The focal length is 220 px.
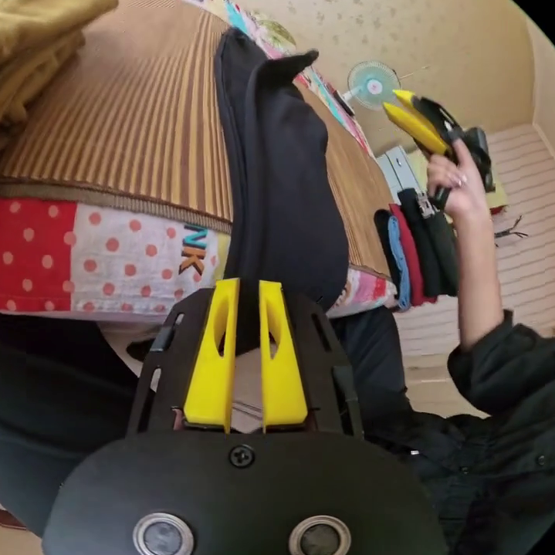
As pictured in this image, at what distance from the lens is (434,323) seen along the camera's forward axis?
2.368 meters

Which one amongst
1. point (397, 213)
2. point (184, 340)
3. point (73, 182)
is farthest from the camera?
point (397, 213)

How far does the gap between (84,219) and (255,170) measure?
0.194 m

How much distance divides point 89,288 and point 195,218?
0.385 feet

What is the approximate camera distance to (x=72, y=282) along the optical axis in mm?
122

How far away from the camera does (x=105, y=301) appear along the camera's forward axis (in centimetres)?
14.9

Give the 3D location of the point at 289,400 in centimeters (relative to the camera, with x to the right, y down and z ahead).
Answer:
(0.5, 4.0, 6.5)

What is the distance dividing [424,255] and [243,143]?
74.5 cm

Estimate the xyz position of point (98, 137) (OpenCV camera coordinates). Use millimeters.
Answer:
(-160, -133, 132)

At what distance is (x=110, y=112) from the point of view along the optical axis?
0.467 ft

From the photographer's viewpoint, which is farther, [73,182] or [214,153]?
[214,153]

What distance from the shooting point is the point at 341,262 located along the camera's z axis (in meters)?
0.343

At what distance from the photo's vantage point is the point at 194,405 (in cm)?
5.8

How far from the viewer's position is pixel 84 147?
122 mm

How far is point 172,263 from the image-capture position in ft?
0.616

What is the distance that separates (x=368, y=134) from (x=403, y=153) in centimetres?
50.7

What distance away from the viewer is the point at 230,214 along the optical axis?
9.31 inches

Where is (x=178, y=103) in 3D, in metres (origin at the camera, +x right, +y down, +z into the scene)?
(-0.123, -0.235, 0.216)

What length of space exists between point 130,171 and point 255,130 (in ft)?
0.612

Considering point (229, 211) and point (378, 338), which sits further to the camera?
point (378, 338)

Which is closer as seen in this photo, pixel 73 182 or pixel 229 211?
pixel 73 182

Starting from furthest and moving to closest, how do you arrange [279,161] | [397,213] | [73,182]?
[397,213] > [279,161] > [73,182]

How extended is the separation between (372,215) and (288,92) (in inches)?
22.13
